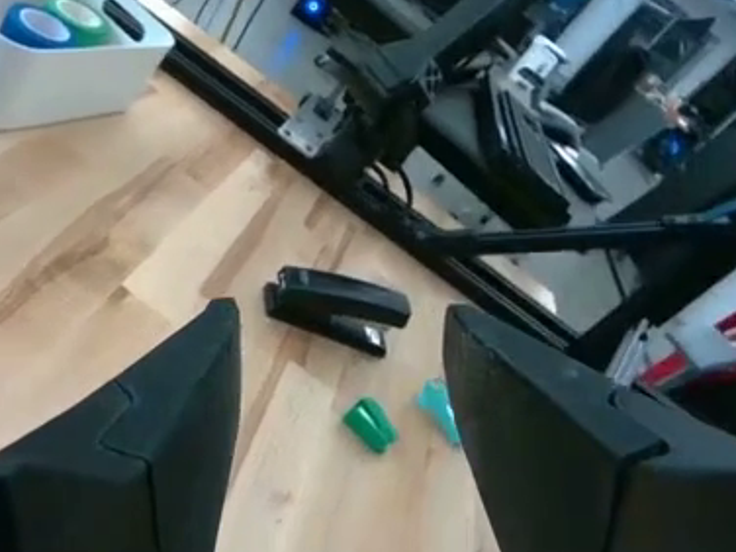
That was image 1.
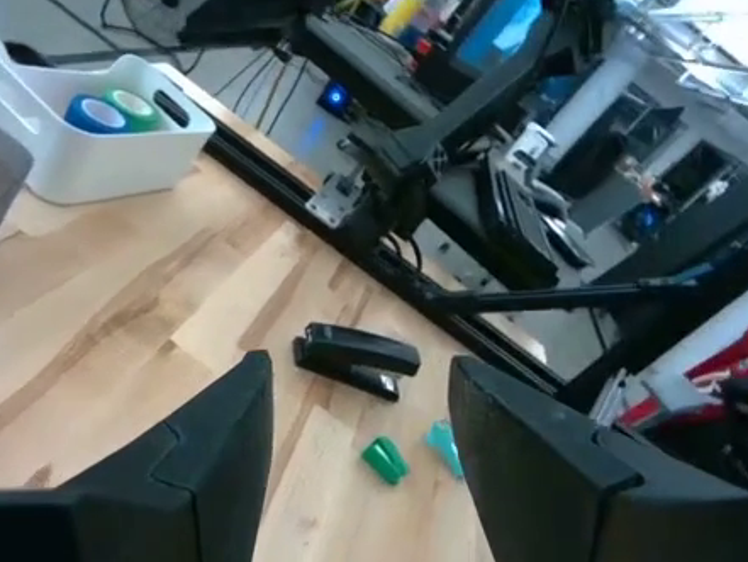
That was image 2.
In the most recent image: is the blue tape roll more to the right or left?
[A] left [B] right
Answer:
A
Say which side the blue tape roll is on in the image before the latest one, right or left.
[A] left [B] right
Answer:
A
